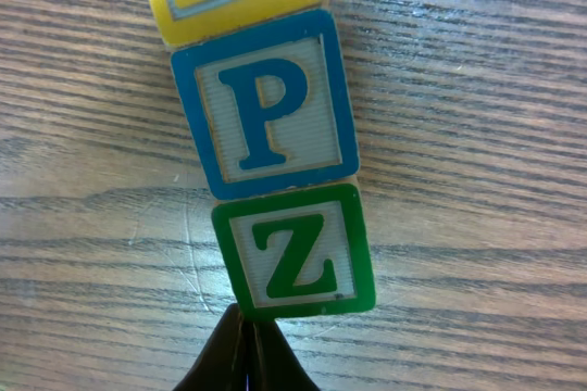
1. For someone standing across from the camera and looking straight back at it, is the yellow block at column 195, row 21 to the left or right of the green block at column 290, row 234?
Right
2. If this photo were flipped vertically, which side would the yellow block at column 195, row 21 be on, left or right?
Left
